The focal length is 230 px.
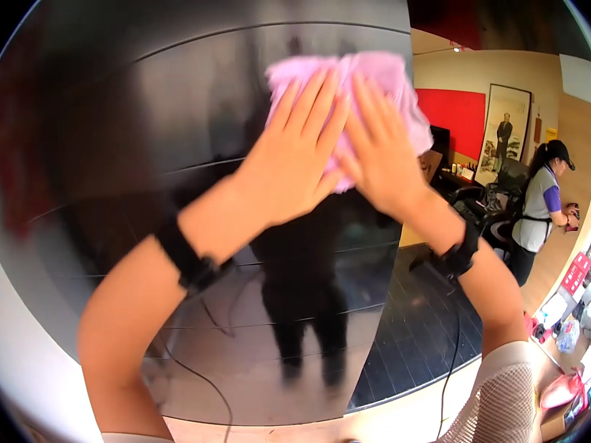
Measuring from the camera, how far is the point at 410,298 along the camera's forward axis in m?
1.723

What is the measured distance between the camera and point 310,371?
3.544 feet

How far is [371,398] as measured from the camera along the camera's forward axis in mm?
1050

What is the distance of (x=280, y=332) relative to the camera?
3.054ft

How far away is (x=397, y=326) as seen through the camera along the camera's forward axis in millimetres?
1514

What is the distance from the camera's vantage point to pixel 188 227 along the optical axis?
6.09 inches

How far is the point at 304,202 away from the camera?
0.716 ft

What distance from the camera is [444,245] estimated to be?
0.698 ft

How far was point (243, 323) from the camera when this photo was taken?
86.9 centimetres

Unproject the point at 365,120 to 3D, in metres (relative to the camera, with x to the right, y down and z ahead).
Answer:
(0.072, -0.105, 0.211)

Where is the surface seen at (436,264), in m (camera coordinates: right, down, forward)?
(0.174, 0.054, 0.239)
